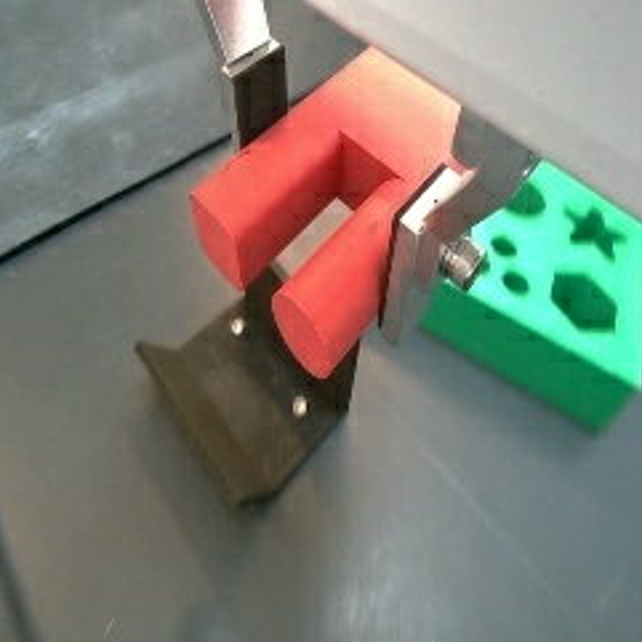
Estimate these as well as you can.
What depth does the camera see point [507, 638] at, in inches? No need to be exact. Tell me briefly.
The range from the camera to point [507, 638] is 10 in.
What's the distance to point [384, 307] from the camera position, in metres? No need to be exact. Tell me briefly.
In camera coordinates, point [384, 307] has a depth of 0.14 m.
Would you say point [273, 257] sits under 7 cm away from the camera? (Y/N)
N.
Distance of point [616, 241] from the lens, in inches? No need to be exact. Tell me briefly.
Looking through the camera, point [616, 241] is about 15 in away.
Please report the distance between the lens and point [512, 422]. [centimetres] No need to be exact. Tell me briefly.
Relative to the camera, point [512, 422] sits at a depth of 33 cm.
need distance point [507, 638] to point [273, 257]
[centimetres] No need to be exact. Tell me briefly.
The straight-line distance between point [507, 638] and point [273, 257] is 23 cm.
